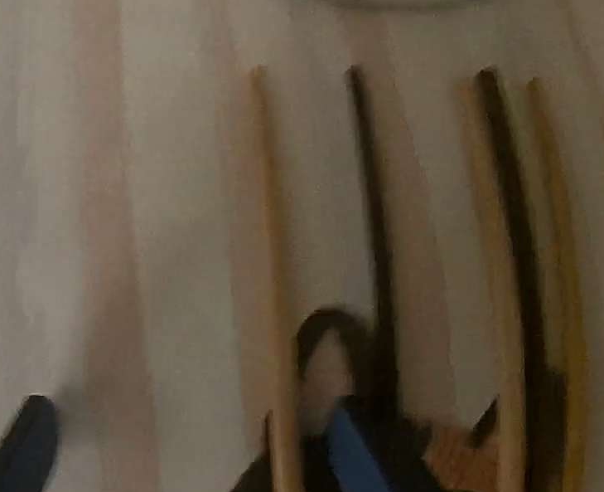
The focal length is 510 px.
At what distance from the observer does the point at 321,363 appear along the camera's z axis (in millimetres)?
121

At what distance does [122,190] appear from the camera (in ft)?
0.391

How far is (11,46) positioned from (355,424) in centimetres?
13.8

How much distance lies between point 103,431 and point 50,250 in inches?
1.85

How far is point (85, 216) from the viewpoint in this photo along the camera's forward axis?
0.116m

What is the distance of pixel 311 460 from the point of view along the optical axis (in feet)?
0.377

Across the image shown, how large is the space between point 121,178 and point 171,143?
16mm

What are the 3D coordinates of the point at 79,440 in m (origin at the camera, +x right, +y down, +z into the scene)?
(-0.051, 0.046, 0.104)

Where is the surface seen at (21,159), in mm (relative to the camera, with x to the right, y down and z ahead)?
(-72, -24, 115)

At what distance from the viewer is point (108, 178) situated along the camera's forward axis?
0.391 feet

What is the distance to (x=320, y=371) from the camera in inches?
4.73

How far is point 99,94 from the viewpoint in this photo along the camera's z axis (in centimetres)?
12.3

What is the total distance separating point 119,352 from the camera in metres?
0.111

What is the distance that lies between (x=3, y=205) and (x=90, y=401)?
0.182 feet

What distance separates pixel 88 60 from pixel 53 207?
1.75 inches

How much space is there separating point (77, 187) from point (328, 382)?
0.080m

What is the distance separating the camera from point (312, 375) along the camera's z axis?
0.392 ft

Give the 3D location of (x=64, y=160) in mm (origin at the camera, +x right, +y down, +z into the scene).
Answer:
(-60, -23, 118)
